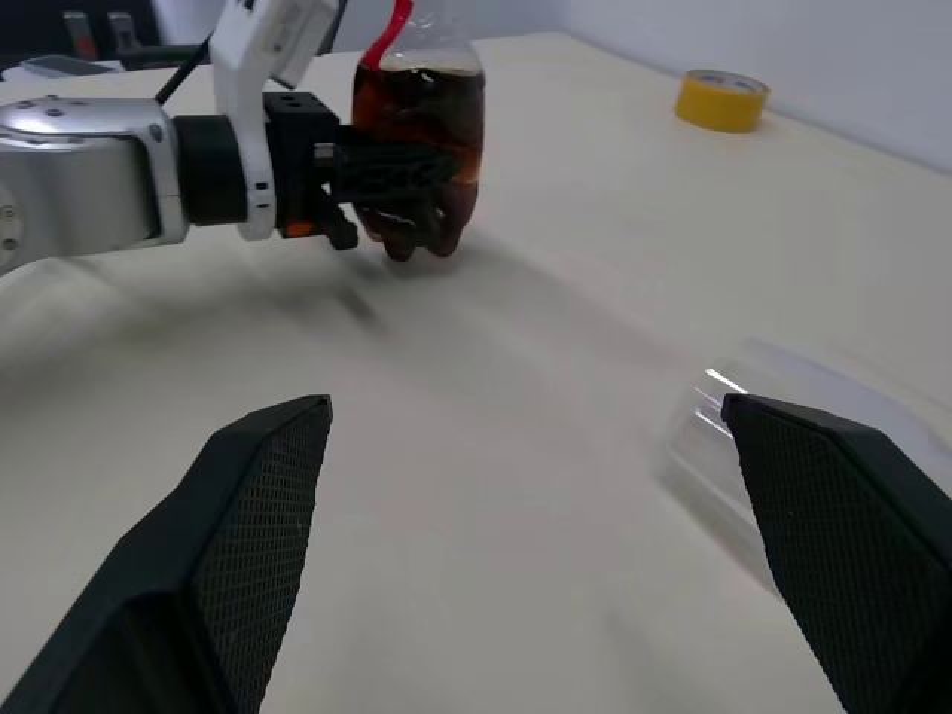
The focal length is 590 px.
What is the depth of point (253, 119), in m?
0.246
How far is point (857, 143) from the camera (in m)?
0.623
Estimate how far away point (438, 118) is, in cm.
28.7
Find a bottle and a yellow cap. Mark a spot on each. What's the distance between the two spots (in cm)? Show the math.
Bottle: pixel (421, 81), depth ≈ 27.4 cm
Yellow cap: pixel (719, 100), depth ≈ 56.1 cm
Difference across the image ≈ 28.9 cm
Depth difference = 56.1 − 27.4 = 28.7 cm
Distance = √(difference across the image² + depth difference²) = √(28.9² + 28.7²) = 40.7 cm
